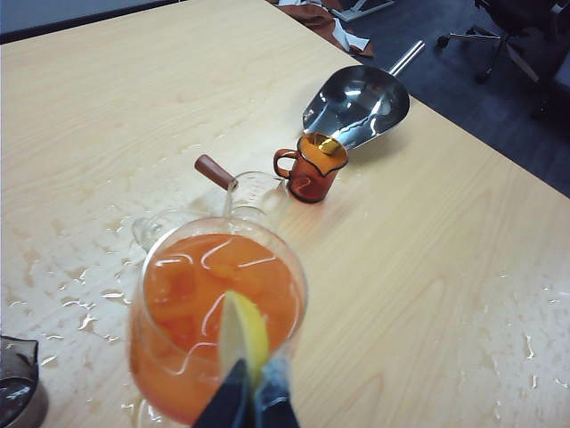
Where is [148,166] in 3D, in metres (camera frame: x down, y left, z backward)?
(-0.053, 0.157, -0.441)

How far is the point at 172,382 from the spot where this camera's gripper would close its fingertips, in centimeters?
7.0

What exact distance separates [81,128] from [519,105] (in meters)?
2.72

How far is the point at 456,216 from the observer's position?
52.9 cm

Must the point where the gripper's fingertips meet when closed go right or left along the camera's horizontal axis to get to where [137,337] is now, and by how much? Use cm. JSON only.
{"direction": "left", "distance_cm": 5.2}

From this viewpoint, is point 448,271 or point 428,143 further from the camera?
point 428,143

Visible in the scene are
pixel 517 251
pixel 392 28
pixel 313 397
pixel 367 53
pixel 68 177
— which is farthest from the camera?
pixel 392 28

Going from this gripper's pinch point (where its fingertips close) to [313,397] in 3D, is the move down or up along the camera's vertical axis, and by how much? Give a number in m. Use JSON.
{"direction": "down", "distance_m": 0.113}

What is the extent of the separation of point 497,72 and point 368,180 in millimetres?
2738

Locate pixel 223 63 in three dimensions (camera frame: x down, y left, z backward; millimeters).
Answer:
(-225, 102, -603)

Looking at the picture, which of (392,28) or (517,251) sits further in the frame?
(392,28)

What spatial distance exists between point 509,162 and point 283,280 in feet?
1.96

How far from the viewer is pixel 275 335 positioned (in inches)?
6.35

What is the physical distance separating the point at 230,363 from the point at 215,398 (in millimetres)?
28

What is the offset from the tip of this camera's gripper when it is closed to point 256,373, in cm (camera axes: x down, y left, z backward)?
(-0.1, -0.1, -0.1)

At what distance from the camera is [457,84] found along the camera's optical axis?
2.50m

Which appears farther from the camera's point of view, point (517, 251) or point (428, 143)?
point (428, 143)

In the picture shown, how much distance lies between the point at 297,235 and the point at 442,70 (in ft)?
8.19

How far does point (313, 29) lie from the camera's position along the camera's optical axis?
2.43m

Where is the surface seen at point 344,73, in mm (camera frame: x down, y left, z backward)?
(-208, -76, -595)

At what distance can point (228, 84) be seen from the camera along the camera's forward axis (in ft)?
1.89

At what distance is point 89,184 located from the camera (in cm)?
40.6

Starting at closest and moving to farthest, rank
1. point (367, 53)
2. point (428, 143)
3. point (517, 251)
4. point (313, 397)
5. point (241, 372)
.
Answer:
point (241, 372) → point (313, 397) → point (517, 251) → point (428, 143) → point (367, 53)

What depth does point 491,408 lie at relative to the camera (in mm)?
373

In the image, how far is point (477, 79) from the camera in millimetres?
2598

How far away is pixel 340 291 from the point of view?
16.07 inches

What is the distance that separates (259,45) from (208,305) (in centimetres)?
58.8
